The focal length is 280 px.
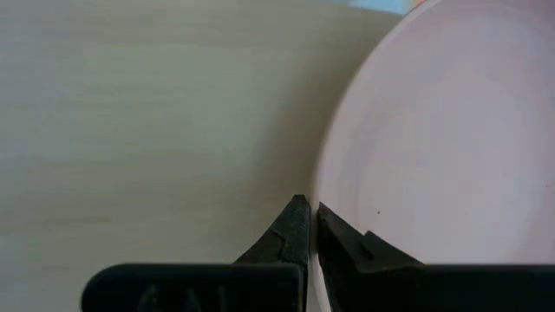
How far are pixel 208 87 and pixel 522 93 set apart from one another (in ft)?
0.507

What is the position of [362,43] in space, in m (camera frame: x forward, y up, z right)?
(0.137, 0.056, 0.041)

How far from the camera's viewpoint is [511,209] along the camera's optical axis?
15.2 centimetres

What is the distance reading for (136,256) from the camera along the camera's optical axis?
9.8 centimetres

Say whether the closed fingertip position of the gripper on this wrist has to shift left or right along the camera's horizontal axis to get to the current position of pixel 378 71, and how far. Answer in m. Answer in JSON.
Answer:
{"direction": "right", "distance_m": 0.029}

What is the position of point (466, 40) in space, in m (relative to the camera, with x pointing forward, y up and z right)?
(0.123, 0.052, 0.083)

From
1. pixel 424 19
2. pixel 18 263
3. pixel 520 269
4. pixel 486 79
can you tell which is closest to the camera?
pixel 520 269

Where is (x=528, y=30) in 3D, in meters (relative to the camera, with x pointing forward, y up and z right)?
(0.131, 0.060, 0.118)

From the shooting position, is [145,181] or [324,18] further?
[324,18]

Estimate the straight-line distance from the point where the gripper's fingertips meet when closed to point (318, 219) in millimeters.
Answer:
22

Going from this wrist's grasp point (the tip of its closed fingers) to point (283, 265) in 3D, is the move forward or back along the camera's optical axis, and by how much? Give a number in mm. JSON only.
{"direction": "back", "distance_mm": 73}

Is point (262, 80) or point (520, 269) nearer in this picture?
point (520, 269)

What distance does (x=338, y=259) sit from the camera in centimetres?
6.9

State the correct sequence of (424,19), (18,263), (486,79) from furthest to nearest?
(486,79), (424,19), (18,263)

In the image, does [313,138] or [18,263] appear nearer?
[18,263]

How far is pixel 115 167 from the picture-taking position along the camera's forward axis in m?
0.095

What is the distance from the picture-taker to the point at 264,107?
0.116 m

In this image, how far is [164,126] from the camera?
3.96 inches

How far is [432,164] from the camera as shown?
0.135 m

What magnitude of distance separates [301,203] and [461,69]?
0.100m

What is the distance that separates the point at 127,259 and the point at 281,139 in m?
0.073

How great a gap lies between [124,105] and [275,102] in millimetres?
57

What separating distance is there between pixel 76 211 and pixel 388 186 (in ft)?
0.400

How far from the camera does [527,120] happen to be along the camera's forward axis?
0.146 m

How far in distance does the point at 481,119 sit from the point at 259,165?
114 millimetres

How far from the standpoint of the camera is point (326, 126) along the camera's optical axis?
0.129 metres

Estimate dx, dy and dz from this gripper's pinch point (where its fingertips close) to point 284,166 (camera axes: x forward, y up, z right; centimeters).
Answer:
(1.2, 1.4, -0.8)
